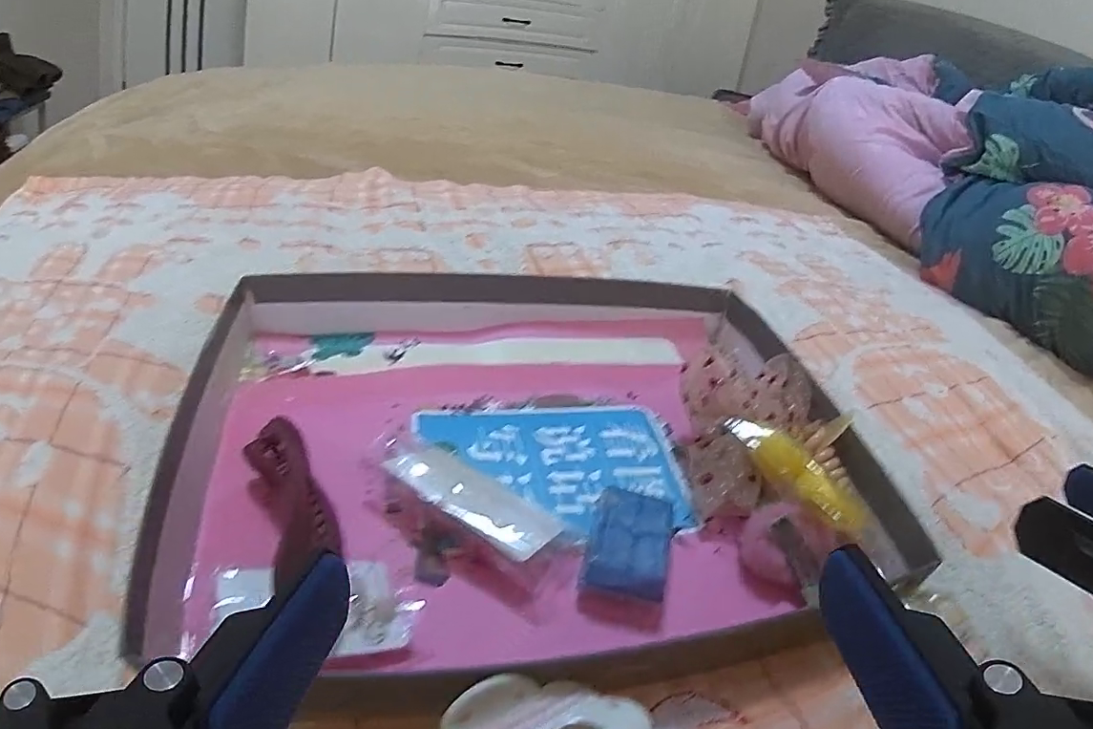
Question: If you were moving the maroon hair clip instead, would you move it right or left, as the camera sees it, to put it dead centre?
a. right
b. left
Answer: a

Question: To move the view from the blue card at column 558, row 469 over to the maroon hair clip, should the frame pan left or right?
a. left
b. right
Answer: a

